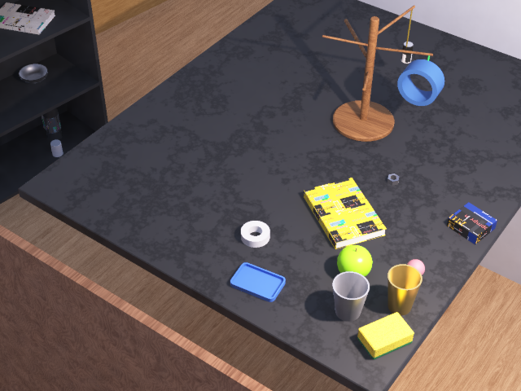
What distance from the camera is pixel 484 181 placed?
2.119 meters

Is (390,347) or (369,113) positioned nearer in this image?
(390,347)

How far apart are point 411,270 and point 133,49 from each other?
2526 millimetres

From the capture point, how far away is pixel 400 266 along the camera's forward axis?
179.6 cm

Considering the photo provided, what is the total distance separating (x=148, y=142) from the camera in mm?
2216

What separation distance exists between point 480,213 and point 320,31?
859 millimetres

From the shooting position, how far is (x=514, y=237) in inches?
113.89

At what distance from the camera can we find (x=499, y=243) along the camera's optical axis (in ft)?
9.667

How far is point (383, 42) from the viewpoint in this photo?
255.1 centimetres

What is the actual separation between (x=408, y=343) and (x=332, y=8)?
4.174ft

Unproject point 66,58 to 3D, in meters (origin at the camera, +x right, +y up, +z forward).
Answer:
(-0.759, 0.536, 3.420)

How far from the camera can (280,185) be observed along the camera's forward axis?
210.3cm

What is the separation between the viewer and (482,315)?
289.8 centimetres

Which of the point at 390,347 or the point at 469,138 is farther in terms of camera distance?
the point at 469,138

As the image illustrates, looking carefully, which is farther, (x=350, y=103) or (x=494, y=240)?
(x=350, y=103)

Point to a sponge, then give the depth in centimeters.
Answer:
(385, 336), 173.7 centimeters

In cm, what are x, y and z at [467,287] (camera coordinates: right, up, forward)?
(70.7, -31.3, 298.7)

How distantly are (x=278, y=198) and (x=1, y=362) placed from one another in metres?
0.794
